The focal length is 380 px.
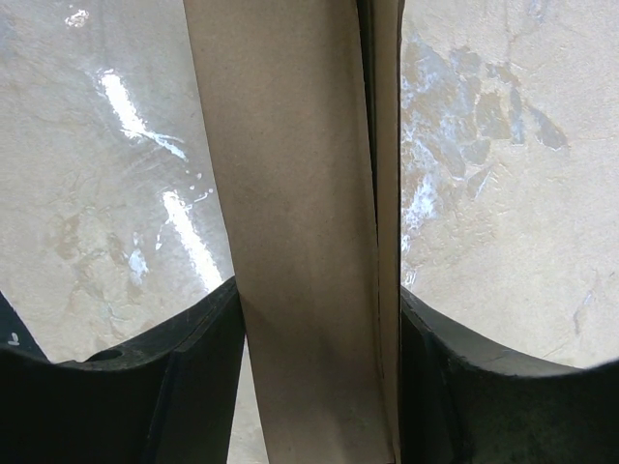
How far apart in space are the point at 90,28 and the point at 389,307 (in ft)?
0.657

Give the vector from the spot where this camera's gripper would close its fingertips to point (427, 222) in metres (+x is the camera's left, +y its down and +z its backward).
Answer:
(-0.068, -0.027, -0.083)

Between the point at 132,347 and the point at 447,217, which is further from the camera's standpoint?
the point at 447,217

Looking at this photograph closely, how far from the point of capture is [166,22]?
7.64 inches

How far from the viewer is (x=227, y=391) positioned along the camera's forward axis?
0.106 metres

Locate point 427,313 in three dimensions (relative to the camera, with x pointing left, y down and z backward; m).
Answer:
(-0.029, 0.020, -0.102)

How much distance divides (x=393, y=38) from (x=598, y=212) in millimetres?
227

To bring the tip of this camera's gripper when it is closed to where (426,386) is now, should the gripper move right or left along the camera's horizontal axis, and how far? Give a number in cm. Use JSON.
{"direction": "right", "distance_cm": 2.5}

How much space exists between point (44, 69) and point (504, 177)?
262 mm

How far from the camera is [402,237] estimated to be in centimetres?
23.2

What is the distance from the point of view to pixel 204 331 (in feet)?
0.293

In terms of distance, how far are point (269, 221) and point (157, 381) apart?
6.5 cm

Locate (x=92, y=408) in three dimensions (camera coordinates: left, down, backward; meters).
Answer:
(0.029, 0.022, -0.049)

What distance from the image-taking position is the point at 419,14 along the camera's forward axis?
209 mm

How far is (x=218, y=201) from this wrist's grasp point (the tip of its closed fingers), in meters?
0.093

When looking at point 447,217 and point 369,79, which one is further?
point 447,217

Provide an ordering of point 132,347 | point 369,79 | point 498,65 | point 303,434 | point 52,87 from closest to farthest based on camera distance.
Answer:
point 132,347 → point 369,79 → point 303,434 → point 52,87 → point 498,65

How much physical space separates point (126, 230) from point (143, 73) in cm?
8.4

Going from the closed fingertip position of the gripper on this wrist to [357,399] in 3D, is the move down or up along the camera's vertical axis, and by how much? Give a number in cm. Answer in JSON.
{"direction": "down", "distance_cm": 3.9}

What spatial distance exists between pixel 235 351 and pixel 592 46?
0.264 m

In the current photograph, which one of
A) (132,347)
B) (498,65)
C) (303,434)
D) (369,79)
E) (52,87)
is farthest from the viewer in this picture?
(498,65)

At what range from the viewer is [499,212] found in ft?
0.778

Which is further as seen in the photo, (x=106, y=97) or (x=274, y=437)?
(x=106, y=97)

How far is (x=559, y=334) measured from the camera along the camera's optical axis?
26.0 cm

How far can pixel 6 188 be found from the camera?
7.83 inches

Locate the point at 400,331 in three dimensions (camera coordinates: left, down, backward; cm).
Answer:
(-2.3, 2.6, -10.4)

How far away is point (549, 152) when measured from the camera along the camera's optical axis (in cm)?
23.4
